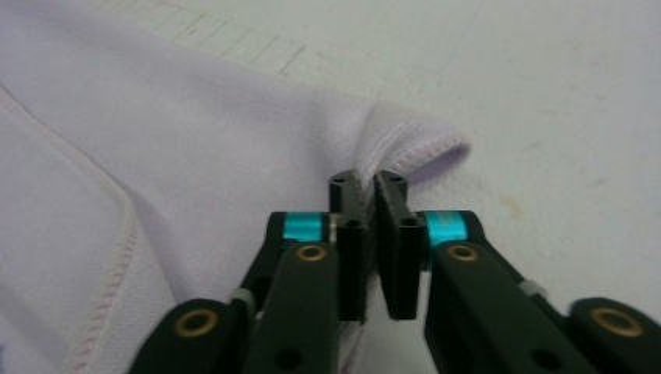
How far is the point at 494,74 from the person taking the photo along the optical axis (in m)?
0.165

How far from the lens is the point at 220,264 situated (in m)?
0.127

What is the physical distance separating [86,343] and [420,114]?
0.476 feet

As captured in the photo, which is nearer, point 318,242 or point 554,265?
point 318,242

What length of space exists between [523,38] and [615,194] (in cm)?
9.5

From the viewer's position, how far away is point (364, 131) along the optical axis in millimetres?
144

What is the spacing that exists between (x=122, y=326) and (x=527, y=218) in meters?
0.141

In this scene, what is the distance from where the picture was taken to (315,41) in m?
0.189

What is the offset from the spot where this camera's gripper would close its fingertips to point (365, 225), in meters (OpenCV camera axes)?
(0.000, 0.001, -0.030)

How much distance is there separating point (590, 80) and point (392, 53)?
94 mm

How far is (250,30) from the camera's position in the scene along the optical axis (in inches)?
7.91

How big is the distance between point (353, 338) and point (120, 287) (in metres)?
0.076

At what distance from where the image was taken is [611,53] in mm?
166

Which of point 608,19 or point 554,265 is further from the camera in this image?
point 608,19

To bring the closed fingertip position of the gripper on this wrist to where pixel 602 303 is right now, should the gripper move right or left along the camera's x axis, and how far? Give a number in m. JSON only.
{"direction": "right", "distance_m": 0.039}

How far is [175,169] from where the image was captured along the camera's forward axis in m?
0.152

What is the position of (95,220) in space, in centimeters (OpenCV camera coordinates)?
(-9.8, 1.4, 14.1)

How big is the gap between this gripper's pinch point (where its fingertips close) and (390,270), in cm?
3.1

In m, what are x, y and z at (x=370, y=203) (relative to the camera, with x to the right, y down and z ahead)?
(0.013, 0.005, 0.110)

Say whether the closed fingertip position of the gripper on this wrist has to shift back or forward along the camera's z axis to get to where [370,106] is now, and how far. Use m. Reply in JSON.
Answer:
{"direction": "forward", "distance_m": 0.044}

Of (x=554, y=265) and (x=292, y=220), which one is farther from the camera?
(x=554, y=265)

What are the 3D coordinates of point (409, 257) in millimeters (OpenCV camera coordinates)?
(19, 17, 81)

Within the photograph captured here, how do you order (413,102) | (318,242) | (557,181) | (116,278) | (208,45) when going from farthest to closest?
1. (208,45)
2. (413,102)
3. (557,181)
4. (116,278)
5. (318,242)

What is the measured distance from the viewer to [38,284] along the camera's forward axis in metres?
0.129

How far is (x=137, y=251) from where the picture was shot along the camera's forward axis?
0.117 meters

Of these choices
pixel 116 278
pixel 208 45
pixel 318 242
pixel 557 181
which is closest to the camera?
pixel 318 242
